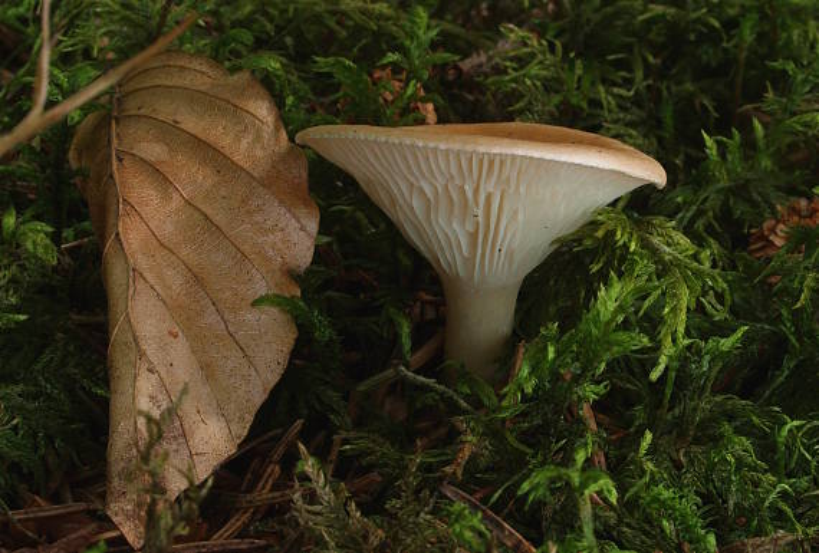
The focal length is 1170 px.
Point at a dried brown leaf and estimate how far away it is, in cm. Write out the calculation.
Pixel: (191, 263)
Edge pixels: (140, 543), (200, 61)
Size in the image = √((200 − 140)² + (543 − 61)²) = 486 px
Physical size ≈ 6.5 cm
Distance = focal length × physical size ÷ size in the image = 1170 × 6.5 ÷ 486 = 15.6 cm
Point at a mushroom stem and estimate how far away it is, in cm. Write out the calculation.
Pixel: (479, 323)
Edge pixels: (477, 374), (480, 287)
Size in the image = √((480 − 477)² + (374 − 287)²) = 87 px
Physical size ≈ 1.3 cm
Distance = focal length × physical size ÷ size in the image = 1170 × 1.3 ÷ 87 = 17.5 cm
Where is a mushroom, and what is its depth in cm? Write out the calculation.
Pixel: (483, 206)
Edge pixels: (296, 140), (661, 186)
Size in the image = √((661 − 296)² + (186 − 140)²) = 368 px
Physical size ≈ 4.8 cm
Distance = focal length × physical size ÷ size in the image = 1170 × 4.8 ÷ 368 = 15.3 cm
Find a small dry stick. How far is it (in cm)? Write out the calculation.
Pixel: (260, 486)
Edge pixels: (220, 540), (302, 420)
Size in the image = √((302 − 220)² + (540 − 420)²) = 145 px
Physical size ≈ 2.0 cm
Distance = focal length × physical size ÷ size in the image = 1170 × 2.0 ÷ 145 = 16.1 cm
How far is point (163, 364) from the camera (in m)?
0.147
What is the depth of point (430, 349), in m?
0.178
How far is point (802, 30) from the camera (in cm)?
19.2
